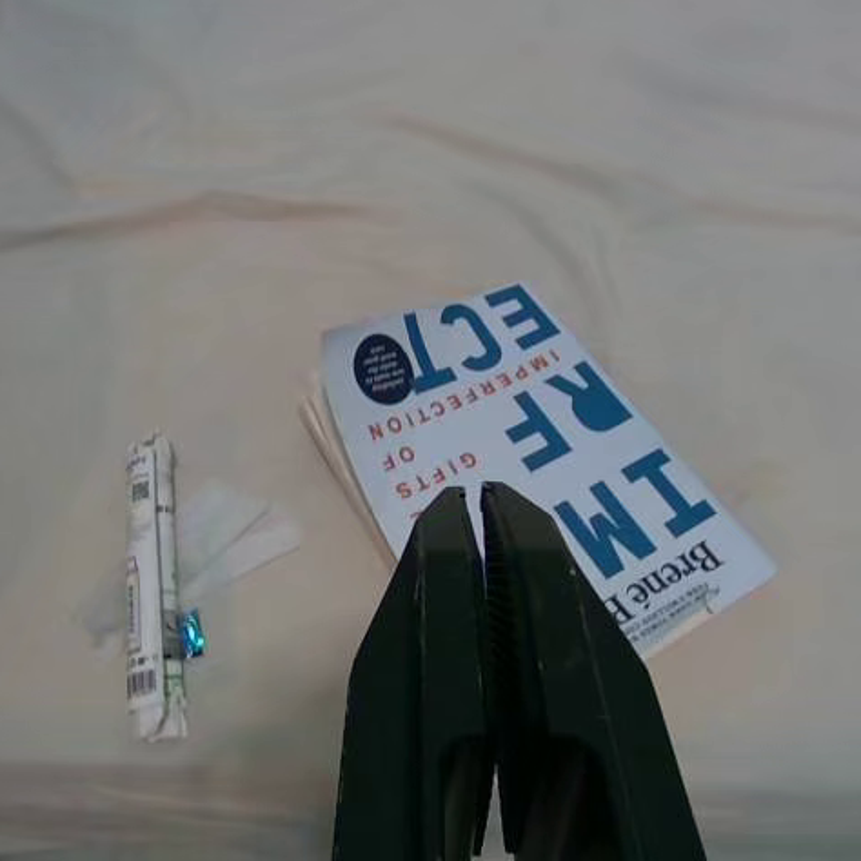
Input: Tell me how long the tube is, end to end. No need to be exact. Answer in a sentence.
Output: At full length, the tube measures close to 149 mm.
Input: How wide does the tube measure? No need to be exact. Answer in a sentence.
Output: Width-wise, the tube comes in at 23 mm.
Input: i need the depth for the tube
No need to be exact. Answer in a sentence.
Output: The tube lies at roughly 345 mm from the camera.
